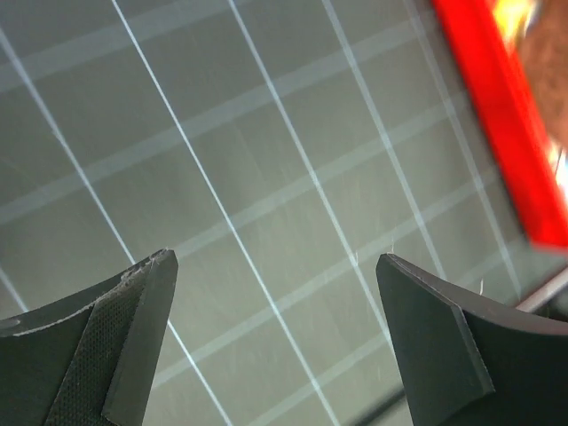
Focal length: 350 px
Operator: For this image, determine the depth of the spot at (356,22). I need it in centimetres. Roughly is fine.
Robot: About 40 cm.
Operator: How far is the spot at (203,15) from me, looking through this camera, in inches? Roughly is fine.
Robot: About 14 in.
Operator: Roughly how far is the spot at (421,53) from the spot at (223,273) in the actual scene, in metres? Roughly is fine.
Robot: About 0.36 m.
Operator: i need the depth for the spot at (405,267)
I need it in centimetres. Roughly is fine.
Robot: About 12 cm.
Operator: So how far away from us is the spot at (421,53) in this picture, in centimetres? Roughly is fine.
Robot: About 43 cm.
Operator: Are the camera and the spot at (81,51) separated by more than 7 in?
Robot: Yes.
